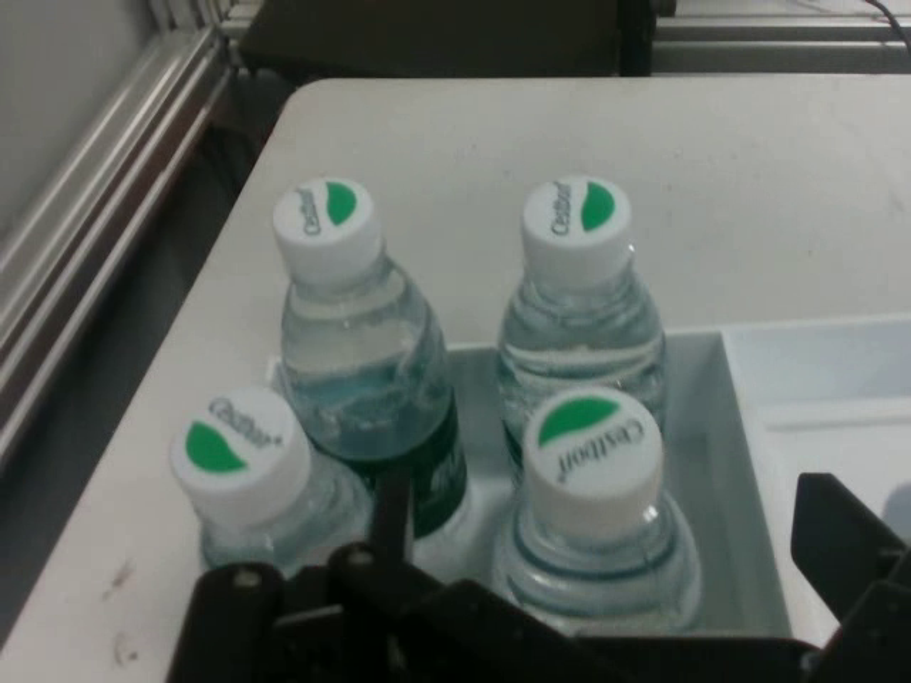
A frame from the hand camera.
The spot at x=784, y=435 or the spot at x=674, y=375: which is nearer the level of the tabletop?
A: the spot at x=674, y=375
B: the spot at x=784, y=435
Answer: A: the spot at x=674, y=375
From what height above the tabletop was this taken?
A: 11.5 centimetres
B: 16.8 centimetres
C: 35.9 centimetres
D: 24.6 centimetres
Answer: C: 35.9 centimetres
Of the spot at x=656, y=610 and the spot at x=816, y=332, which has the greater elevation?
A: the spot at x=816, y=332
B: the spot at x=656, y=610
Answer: B: the spot at x=656, y=610
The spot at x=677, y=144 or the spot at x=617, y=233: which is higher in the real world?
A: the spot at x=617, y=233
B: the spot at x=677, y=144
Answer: A: the spot at x=617, y=233
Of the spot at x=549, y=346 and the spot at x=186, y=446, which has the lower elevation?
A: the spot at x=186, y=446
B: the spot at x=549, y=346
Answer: B: the spot at x=549, y=346
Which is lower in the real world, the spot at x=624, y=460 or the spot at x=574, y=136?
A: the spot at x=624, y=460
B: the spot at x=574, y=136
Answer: B: the spot at x=574, y=136
